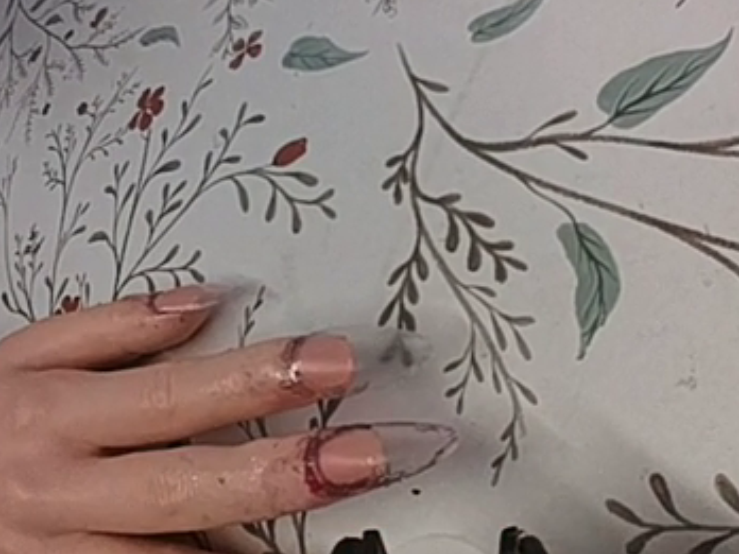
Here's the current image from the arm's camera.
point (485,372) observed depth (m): 0.14
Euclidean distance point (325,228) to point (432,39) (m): 0.06
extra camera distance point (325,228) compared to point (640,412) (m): 0.06
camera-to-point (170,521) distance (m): 0.13
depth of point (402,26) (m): 0.19
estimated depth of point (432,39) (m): 0.18
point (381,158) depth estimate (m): 0.17
